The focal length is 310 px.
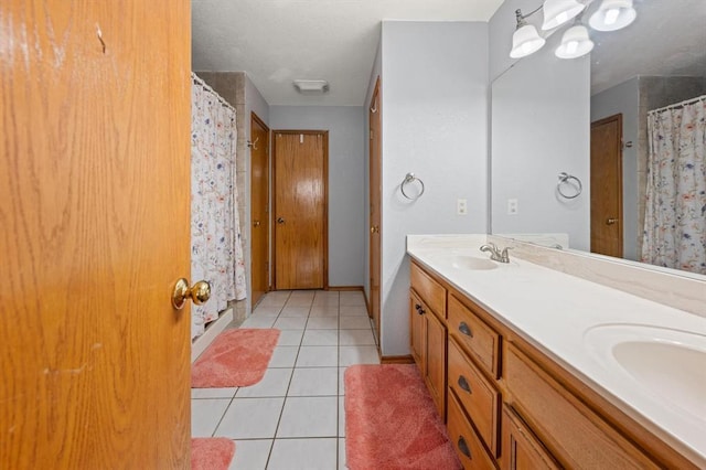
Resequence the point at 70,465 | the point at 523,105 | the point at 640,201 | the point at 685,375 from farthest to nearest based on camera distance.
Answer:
the point at 523,105 → the point at 640,201 → the point at 685,375 → the point at 70,465

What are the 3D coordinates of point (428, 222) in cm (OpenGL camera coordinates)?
(53, 9, -219)

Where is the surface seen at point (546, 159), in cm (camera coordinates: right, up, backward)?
(104, 41, -167)

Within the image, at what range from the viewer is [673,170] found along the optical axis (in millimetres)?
968

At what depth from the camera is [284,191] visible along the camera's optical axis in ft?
13.3

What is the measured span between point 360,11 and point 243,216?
6.51 feet

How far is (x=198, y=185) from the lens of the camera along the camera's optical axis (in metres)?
2.22

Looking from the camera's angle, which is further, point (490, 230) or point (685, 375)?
point (490, 230)

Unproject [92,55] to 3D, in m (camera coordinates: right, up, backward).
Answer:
(-0.37, 0.25, -0.44)

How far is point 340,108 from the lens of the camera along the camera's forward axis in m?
4.02

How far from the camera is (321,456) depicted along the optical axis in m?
1.37

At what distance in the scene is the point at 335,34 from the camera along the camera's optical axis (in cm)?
234

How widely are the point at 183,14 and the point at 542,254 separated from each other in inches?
68.8

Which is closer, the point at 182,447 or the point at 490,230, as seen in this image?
the point at 182,447

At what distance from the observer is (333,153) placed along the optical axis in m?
4.05

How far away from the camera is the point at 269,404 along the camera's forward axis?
5.67 ft

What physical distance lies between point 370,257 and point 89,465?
2.72 meters

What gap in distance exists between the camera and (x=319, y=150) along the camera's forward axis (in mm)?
4039

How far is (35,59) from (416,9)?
88.1 inches

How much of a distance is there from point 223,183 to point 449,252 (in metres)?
1.96

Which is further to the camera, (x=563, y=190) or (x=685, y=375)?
(x=563, y=190)

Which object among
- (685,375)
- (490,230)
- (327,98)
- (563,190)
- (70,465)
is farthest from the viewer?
(327,98)

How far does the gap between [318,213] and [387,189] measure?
2.05 meters
